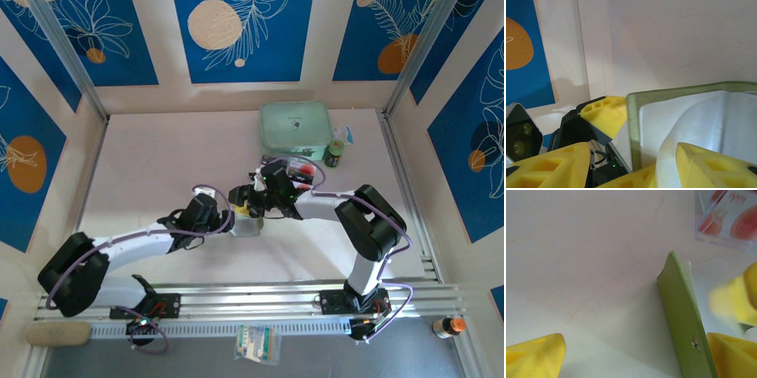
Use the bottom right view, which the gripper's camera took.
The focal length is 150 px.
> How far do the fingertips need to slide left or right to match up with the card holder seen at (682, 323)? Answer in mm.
right 34 mm
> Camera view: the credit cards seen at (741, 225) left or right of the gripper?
right
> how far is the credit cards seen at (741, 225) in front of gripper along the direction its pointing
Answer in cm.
12.5 cm
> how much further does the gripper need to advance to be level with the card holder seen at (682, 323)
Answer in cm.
1.6 cm
